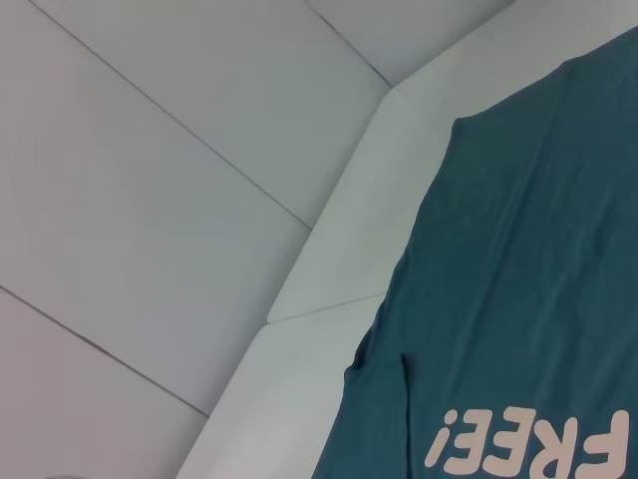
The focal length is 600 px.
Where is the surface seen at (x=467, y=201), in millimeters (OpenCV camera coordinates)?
(168, -49, 715)

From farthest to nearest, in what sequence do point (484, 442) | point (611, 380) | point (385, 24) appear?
1. point (385, 24)
2. point (484, 442)
3. point (611, 380)

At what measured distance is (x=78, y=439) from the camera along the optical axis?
90.5 cm

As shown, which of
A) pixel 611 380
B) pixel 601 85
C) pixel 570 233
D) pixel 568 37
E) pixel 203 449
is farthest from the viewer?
pixel 203 449

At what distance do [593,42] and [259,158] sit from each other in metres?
0.578

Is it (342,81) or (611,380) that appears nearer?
(611,380)

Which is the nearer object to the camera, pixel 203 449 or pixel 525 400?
pixel 525 400

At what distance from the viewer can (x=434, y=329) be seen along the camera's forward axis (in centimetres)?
60.8

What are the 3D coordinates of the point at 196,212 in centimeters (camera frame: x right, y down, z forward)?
(-21.7, -5.2, 102.3)

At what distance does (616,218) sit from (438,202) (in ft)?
0.947

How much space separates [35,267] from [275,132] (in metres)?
0.463

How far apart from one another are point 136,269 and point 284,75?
0.447 m

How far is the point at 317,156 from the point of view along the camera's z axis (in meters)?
1.148

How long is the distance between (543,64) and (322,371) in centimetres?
48.1

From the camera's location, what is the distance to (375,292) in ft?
2.496

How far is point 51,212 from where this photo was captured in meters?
0.913

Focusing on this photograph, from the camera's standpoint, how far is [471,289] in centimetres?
59.9

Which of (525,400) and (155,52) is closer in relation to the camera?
(525,400)

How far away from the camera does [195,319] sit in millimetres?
1006

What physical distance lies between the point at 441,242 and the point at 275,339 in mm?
346

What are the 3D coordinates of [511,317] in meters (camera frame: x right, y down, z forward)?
(0.161, 0.065, 0.524)

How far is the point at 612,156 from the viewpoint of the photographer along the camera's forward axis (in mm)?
551

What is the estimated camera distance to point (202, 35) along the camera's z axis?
1048 mm
